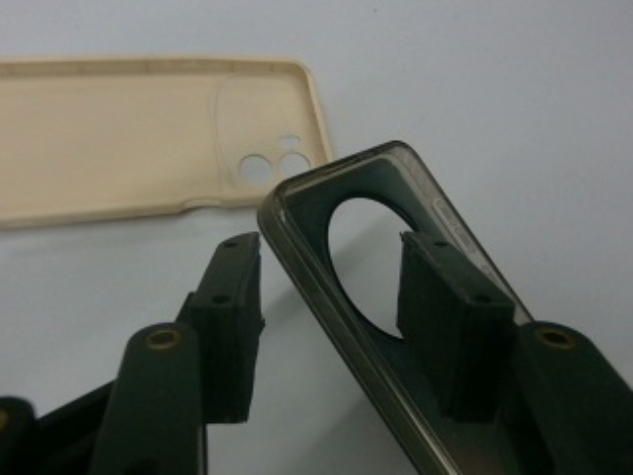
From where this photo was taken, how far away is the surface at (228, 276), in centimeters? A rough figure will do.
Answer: 8 centimeters
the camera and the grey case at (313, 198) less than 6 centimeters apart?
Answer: no
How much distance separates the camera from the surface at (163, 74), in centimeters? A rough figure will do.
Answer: 22 centimeters
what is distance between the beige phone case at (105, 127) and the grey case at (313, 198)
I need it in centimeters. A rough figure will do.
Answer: 13 centimeters
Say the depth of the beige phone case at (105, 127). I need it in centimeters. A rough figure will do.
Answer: 20 centimeters
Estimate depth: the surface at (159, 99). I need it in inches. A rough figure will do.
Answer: 9 inches
